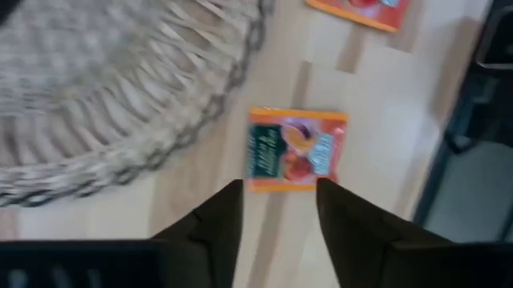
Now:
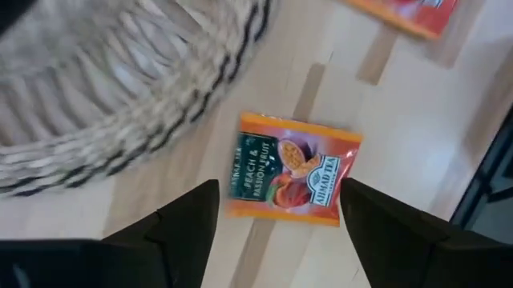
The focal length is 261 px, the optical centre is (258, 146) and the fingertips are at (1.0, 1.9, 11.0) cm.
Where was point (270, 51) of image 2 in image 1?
[268, 56]
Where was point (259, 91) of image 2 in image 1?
[262, 89]
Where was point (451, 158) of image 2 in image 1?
[420, 124]
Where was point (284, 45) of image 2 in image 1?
[278, 50]
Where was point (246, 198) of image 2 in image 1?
[262, 177]
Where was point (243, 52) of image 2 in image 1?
[246, 60]
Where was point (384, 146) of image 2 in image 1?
[366, 121]
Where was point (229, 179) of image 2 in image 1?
[247, 162]
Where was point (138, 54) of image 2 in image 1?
[163, 69]
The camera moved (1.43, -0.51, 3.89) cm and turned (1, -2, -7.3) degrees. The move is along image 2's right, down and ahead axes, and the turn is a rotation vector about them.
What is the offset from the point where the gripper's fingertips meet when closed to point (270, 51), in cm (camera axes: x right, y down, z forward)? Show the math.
Match in image 1: (268, 56)
Lens distortion: small
With the camera's turn undone = (268, 56) rotated by (-1, 2, 7.3) degrees = (288, 63)
Parallax in x = 288 − 270 = 18 px
Pixels from centre = 288 − 258 = 30 px
Depth = (focal length × move right − pixels from centre × move ahead) ÷ parallax = (261 × 1.43 − 30 × 3.89) ÷ 18 = (373.23 − 116.7) ÷ 18 = 256.53 ÷ 18 = 14.3 cm
Right of the camera = (x − centre x) × depth ÷ focal length = (270 − 258) × 14.3 ÷ 261 = 0.7 cm
Down from the camera = (y − centre y) × depth ÷ focal length = (51 − 146) × 14.3 ÷ 261 = -5.2 cm
Offset = (right, down, depth) − fingertips = (0.7, -5.2, 14.3) − (1.0, 1.9, 11.0) = (-0.3, -7.1, 3.3) cm
Would the fingertips close on that exact spot? no
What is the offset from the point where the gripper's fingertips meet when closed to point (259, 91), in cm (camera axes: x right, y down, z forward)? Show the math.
Match in image 1: (262, 89)
Lens distortion: small
With the camera's turn undone = (262, 89) rotated by (-1, 2, 7.3) degrees = (278, 95)
Parallax in x = 278 − 259 = 19 px
Pixels from centre = 278 − 258 = 20 px
Depth = (focal length × move right − pixels from centre × move ahead) ÷ parallax = (261 × 1.43 − 20 × 3.89) ÷ 19 = (373.23 − 77.8) ÷ 19 = 295.43 ÷ 19 = 15.5 cm
Right of the camera = (x − centre x) × depth ÷ focal length = (259 − 258) × 15.5 ÷ 261 = 0.1 cm
Down from the camera = (y − centre y) × depth ÷ focal length = (91 − 146) × 15.5 ÷ 261 = -3.3 cm
Offset = (right, down, depth) − fingertips = (0.1, -3.3, 15.5) − (1.0, 1.9, 11.0) = (-0.9, -5.2, 4.5) cm
Would the fingertips close on that exact spot? no
